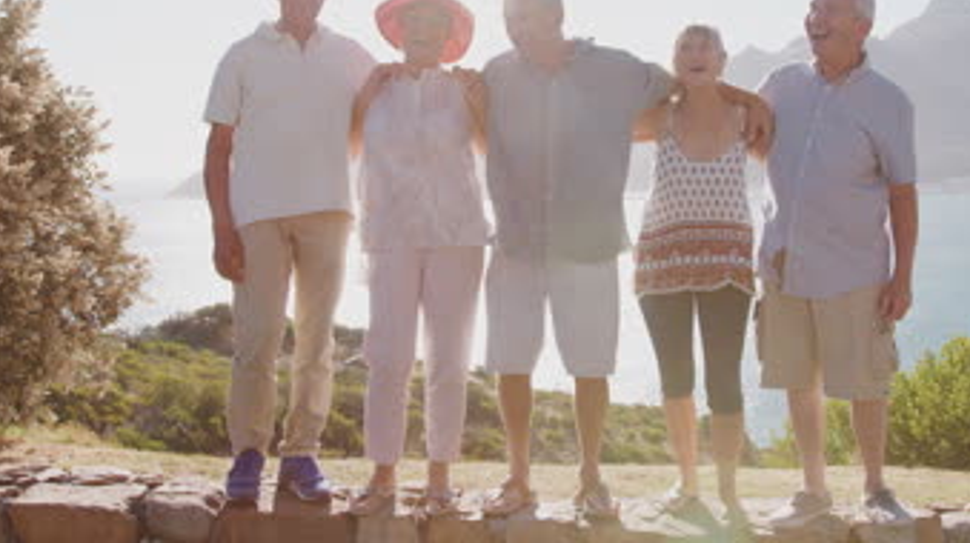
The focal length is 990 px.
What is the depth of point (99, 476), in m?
5.094
